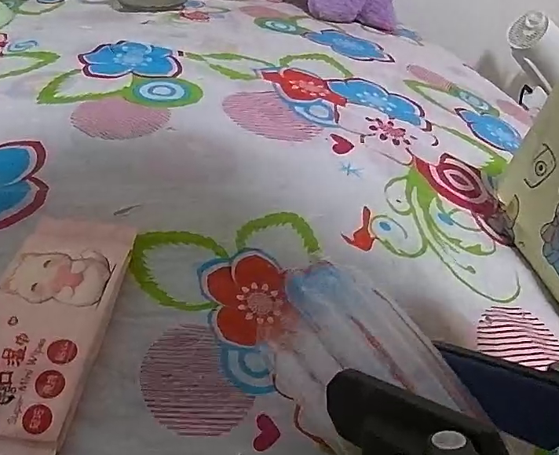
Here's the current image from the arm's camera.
the spot at pixel [436, 130] to the spot at pixel [205, 398] depth separation: 196 mm
less depth (the spot at pixel [437, 122] vs the spot at pixel [478, 334]): the spot at pixel [478, 334]
distance the spot at pixel [205, 398] to the spot at pixel [454, 247]: 143 mm
true distance the spot at pixel [227, 53] to the spot at pixel [436, 130]: 163 mm
